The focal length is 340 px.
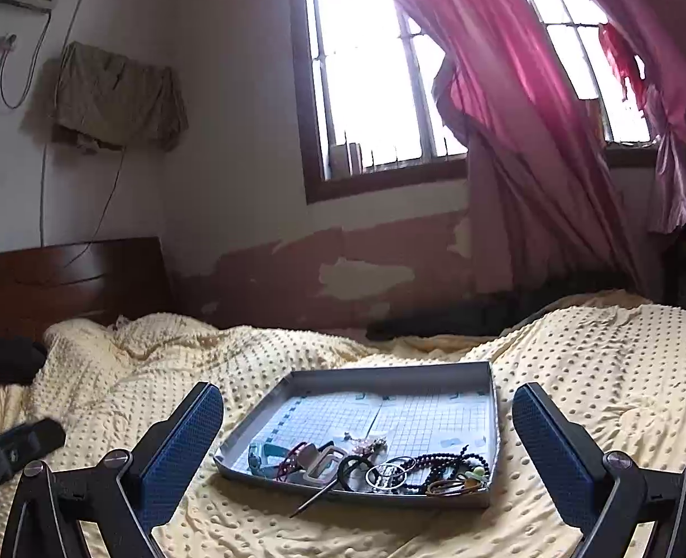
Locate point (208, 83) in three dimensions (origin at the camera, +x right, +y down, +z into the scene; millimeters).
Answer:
(-718, -1019, 1490)

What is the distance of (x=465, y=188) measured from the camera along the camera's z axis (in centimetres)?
116.0

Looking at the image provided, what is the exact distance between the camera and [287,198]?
1.408m

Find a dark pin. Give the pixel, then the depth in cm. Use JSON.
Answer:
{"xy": [311, 501], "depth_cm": 29.1}

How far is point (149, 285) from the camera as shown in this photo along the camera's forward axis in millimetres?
1506

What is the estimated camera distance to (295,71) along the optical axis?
4.363 ft

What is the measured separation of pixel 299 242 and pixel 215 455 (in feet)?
3.566

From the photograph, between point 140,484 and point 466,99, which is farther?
point 466,99

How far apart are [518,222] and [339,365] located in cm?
79.8

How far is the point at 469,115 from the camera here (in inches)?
44.90

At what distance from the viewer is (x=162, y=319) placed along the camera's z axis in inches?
41.13

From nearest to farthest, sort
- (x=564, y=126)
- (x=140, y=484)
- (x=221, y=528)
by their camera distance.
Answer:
(x=140, y=484), (x=221, y=528), (x=564, y=126)

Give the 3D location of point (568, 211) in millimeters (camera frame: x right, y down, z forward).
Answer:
(744, -230, 946)

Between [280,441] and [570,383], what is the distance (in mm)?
417

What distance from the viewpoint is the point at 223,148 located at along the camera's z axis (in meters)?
1.490

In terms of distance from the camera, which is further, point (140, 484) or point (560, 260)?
point (560, 260)

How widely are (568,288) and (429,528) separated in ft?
3.371

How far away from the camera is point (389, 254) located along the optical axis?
50.74 inches
